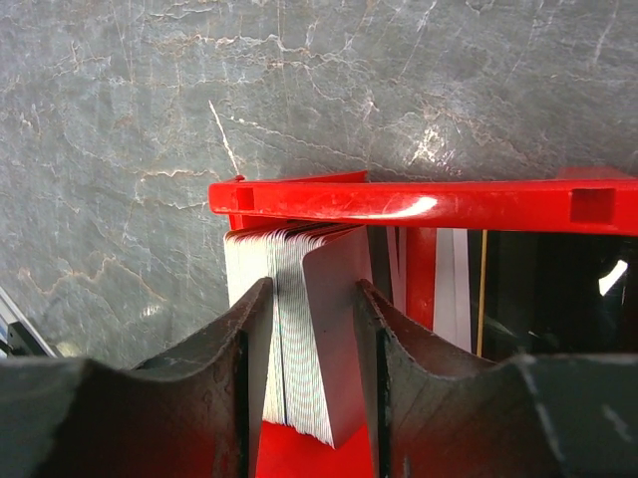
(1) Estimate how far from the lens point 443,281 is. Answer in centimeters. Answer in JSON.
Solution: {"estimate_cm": 16.6}
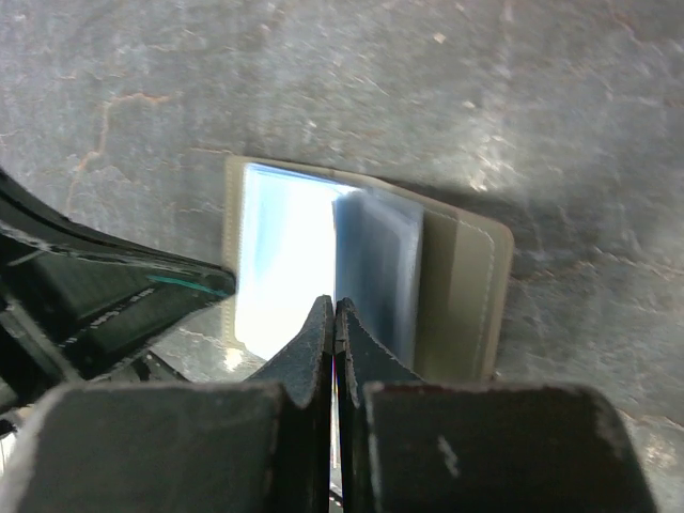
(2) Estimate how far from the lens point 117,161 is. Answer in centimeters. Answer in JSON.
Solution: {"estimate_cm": 29.5}
